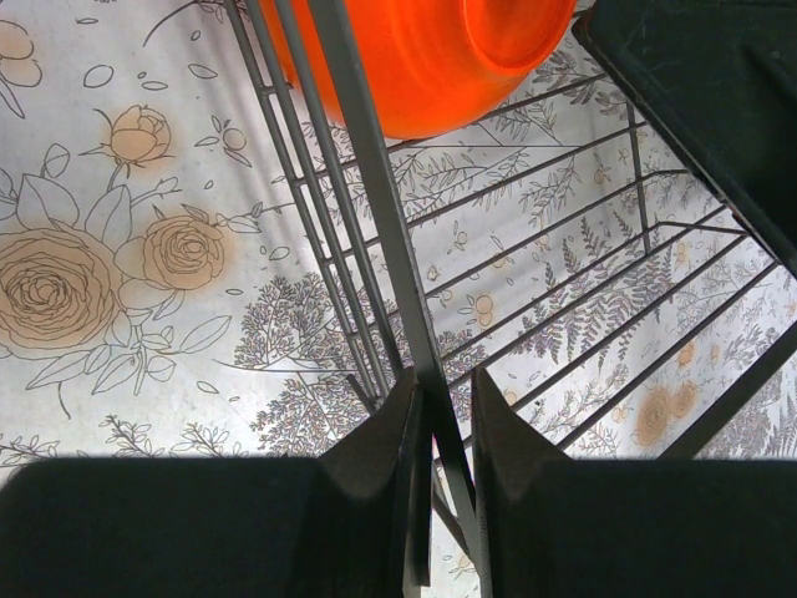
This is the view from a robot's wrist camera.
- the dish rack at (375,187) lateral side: Left
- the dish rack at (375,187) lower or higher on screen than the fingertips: Higher
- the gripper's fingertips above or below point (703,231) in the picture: Below
